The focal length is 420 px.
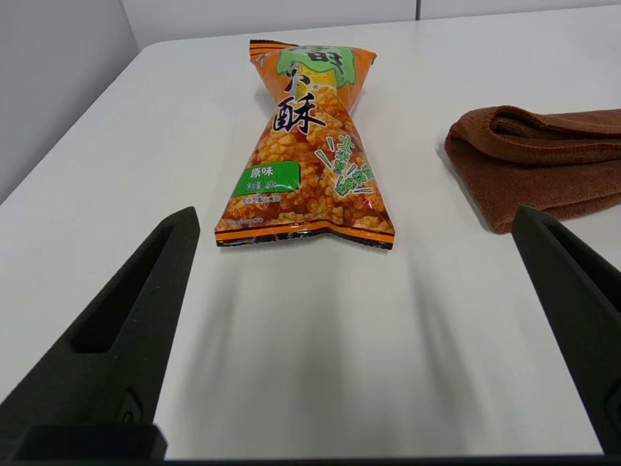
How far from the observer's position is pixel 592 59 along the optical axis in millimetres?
415

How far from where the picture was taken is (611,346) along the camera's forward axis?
0.249 feet

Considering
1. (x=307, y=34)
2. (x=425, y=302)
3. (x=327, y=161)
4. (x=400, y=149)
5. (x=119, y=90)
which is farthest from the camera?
(x=307, y=34)

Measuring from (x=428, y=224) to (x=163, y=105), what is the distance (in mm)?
310

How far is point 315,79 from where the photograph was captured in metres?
0.263

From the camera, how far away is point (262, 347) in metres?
0.204

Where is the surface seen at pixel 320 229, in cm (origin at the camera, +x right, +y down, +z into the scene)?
(0.6, -0.2, 24.1)

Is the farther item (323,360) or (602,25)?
(602,25)

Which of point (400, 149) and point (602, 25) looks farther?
point (602, 25)

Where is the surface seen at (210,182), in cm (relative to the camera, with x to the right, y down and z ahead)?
(-7.5, -3.8, 31.8)

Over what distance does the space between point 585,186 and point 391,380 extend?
0.163 metres

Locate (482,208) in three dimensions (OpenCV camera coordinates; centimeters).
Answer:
(10.6, -1.5, 25.3)

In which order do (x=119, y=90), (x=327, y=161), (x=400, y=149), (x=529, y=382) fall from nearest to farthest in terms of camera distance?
(x=529, y=382) → (x=327, y=161) → (x=400, y=149) → (x=119, y=90)

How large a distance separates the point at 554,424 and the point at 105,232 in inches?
10.92

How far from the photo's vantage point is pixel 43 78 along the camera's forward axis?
0.400 m

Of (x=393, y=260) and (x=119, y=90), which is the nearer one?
(x=393, y=260)

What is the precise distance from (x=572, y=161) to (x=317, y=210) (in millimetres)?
156

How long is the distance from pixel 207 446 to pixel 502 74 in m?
0.416

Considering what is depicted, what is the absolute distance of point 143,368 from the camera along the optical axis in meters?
0.082

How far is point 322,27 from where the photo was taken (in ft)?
1.912

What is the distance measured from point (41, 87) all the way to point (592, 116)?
0.461 metres

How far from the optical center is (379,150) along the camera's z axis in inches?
12.87

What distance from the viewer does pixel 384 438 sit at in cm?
16.5
